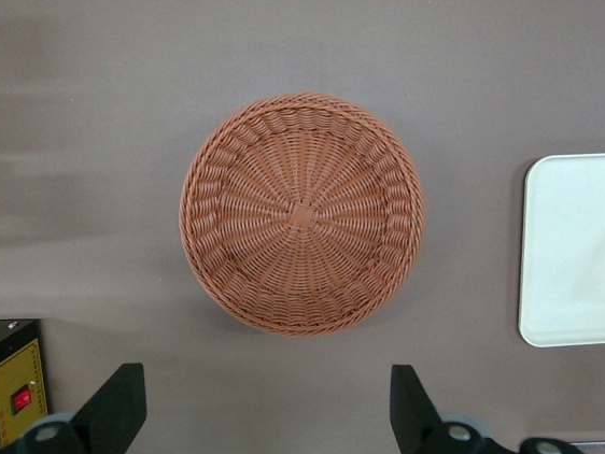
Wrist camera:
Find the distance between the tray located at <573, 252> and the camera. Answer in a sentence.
It's roughly 22.3 in from the lens.
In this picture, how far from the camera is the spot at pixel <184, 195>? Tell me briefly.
Around 19.3 in.
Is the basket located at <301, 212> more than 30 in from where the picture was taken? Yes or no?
no
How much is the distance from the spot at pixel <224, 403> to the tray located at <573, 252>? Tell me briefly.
Approximately 20.9 in.
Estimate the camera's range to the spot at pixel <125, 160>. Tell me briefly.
About 21.2 in.
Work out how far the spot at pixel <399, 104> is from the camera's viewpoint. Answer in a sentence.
I'd say 21.1 in.
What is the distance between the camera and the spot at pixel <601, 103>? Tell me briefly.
21.3 in from the camera.
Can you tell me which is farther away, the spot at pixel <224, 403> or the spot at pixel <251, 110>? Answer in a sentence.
I'd go with the spot at pixel <224, 403>.
